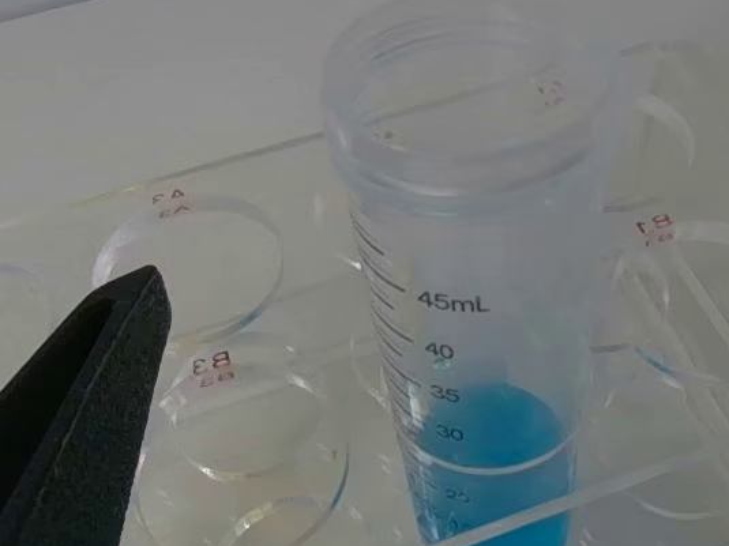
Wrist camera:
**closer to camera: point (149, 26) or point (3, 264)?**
Point (3, 264)

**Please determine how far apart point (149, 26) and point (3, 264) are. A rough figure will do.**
About 10 centimeters

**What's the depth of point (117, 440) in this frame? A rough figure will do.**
About 11 centimeters

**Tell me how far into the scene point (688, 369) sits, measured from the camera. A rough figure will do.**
About 20 centimeters

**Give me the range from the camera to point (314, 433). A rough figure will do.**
About 20 centimeters

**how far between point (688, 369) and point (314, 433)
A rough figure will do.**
About 9 centimeters

